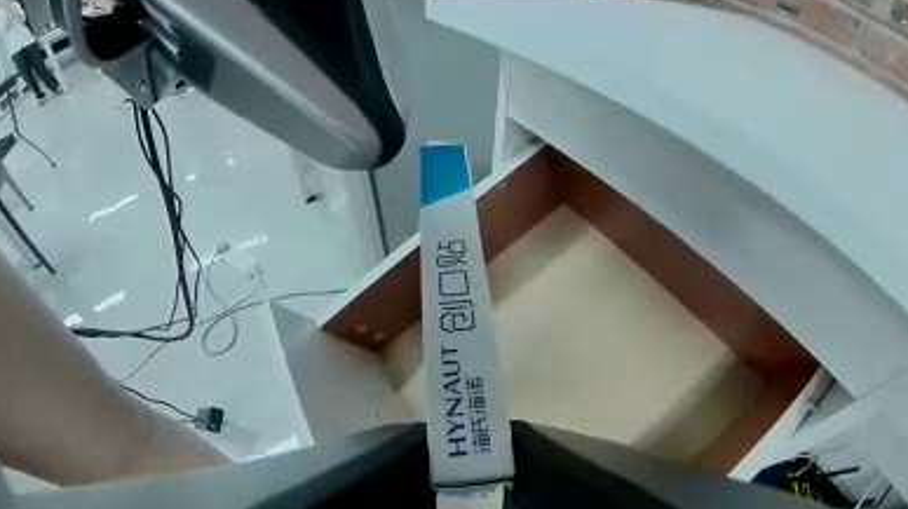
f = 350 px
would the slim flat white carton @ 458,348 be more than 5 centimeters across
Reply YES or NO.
NO
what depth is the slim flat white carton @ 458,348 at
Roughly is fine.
11 centimeters
